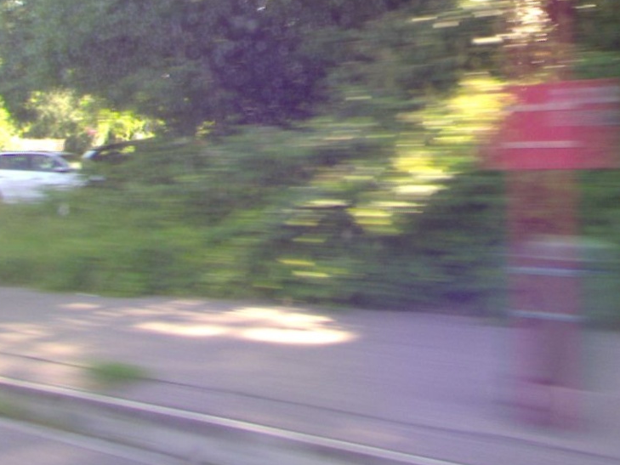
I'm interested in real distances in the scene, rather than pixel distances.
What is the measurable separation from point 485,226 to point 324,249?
5.23 feet

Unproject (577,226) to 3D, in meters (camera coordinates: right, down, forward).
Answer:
(2.35, -0.05, 7.31)

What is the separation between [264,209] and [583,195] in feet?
11.6

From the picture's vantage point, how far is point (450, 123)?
949cm

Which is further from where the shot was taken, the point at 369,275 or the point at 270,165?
the point at 270,165

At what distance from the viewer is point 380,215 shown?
8393 millimetres

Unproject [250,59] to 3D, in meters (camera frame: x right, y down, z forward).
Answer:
(-1.57, -4.43, 21.86)

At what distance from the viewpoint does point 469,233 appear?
7.79 metres

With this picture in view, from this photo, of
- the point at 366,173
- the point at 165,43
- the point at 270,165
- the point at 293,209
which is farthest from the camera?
the point at 165,43

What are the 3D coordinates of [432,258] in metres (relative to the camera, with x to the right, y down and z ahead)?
(1.19, 0.23, 8.14)

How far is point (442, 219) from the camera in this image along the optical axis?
767 cm

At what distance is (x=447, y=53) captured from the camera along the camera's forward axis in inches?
432

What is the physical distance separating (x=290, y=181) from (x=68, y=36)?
9607 millimetres

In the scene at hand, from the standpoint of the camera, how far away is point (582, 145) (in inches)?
160

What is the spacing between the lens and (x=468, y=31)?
10662mm

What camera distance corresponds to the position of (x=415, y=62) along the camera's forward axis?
11039mm

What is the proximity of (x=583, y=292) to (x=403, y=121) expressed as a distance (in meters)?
5.88

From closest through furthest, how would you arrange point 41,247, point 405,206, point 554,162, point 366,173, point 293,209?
point 554,162 → point 405,206 → point 293,209 → point 366,173 → point 41,247

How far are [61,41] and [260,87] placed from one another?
5866 millimetres

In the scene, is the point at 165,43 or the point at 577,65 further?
the point at 165,43

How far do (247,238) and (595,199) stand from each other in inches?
143

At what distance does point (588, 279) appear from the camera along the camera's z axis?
4.14 m

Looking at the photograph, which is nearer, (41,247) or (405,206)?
(405,206)
